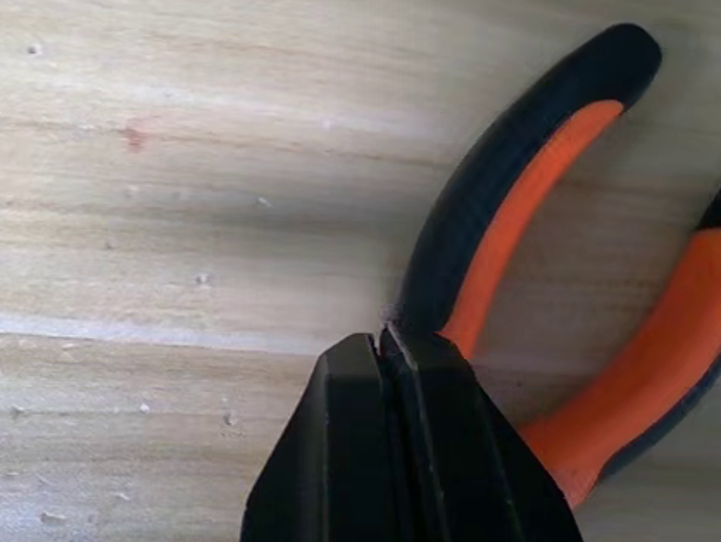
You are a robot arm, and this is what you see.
> Depth of the surface at column 589, row 330 from the viewer in millimeters?
The camera is 128 mm from the surface at column 589, row 330.
> Not the pixel distance, the real one: how far is the orange-and-black pliers seen at column 513, row 216 from the surface at column 592, row 290 in millimeters?
approx 22 mm
> Between the surface at column 137, row 460 and the surface at column 592, row 290, which is further from where the shot was taken?
The surface at column 592, row 290 is farther.
> What's the 3D distance the surface at column 589, row 330 to the surface at column 81, row 349 in millimeters?
They're about 90 mm apart.
> How far is the surface at column 118, row 211 from me, looking through this camera in millimeters?
Estimated at 111 mm.
> i need the depth for the surface at column 81, row 349
Measure in millimeters.
It's about 107 mm away.
